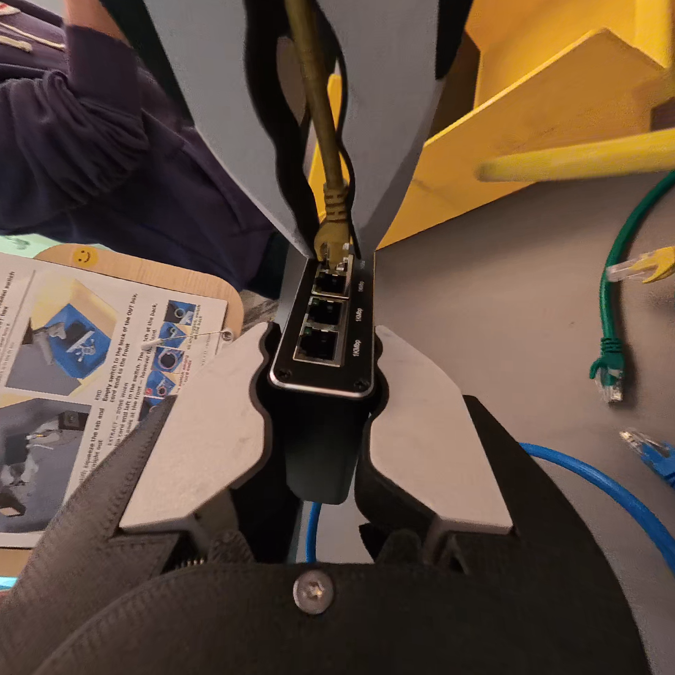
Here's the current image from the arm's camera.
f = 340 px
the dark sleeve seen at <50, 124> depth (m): 0.400
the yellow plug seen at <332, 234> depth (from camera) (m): 0.121
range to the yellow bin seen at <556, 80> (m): 0.201
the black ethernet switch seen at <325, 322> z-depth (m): 0.110
